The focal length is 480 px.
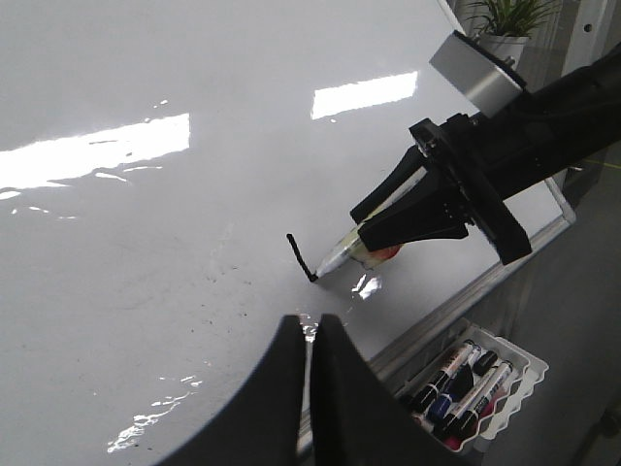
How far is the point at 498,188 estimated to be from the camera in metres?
0.312

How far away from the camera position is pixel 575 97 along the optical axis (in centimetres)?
29.3

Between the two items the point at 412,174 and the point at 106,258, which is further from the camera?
the point at 412,174

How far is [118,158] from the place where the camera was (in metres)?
0.316

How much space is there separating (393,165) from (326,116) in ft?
0.286

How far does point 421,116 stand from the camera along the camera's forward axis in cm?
54.8

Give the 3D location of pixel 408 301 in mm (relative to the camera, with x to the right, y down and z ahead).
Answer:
(88, 79, 429)

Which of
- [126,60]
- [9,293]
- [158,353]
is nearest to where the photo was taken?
[9,293]

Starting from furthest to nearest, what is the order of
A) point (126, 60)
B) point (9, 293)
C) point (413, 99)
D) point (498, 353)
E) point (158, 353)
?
point (498, 353)
point (413, 99)
point (126, 60)
point (158, 353)
point (9, 293)

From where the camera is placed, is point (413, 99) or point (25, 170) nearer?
point (25, 170)

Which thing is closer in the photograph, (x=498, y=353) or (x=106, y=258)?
(x=106, y=258)

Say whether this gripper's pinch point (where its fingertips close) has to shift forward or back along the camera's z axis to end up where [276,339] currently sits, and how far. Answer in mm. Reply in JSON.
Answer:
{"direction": "back", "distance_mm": 18}

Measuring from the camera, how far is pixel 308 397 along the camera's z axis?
1.042ft

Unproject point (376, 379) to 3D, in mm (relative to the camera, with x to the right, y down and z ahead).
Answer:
(12, 29, 84)

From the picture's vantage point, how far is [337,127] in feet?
1.493

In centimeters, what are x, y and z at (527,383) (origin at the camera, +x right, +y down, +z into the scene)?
(28.2, 22.2, 62.9)

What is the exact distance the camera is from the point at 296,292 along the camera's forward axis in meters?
0.356

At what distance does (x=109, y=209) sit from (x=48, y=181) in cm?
3.7

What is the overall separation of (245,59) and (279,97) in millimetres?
43

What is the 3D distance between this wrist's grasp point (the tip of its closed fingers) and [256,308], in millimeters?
220

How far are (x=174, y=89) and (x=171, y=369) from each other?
20.0cm

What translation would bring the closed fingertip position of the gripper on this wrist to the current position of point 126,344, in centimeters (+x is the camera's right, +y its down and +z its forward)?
(-10.5, 4.2, 16.0)

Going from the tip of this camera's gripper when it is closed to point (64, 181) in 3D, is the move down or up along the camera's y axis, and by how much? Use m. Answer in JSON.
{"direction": "up", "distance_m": 0.053}

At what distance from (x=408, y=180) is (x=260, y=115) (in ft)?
0.458

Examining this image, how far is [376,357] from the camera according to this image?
38.5 centimetres

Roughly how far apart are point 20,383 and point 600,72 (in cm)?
36.9

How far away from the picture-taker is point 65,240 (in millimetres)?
280
